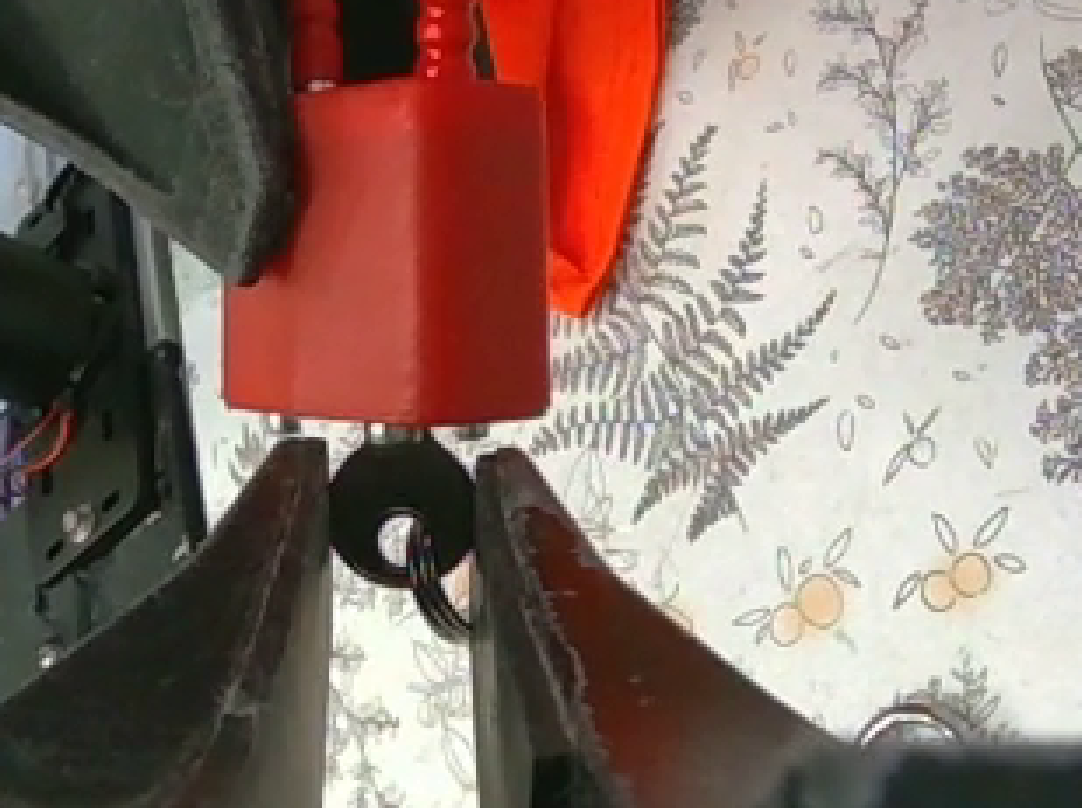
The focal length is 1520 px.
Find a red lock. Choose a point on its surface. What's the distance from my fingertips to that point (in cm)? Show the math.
Where the fingertips would meet: at (405, 473), depth ~ 14.9 cm
Red lock: at (383, 337), depth ~ 13.4 cm
Ahead = object depth - fingertip depth = 13.4 - 14.9 = -1.5 cm
Right of the fingertips ~ -0.2 cm
Down from the fingertips ~ -1.4 cm
Distance = sqrt(ahead**2 + right**2 + down**2) = sqrt((-1.5)**2 + (-0.2)**2 + (-1.4)**2) = 2.1 cm
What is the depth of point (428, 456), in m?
0.143
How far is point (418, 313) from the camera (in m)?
0.131
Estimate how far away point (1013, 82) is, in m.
0.365
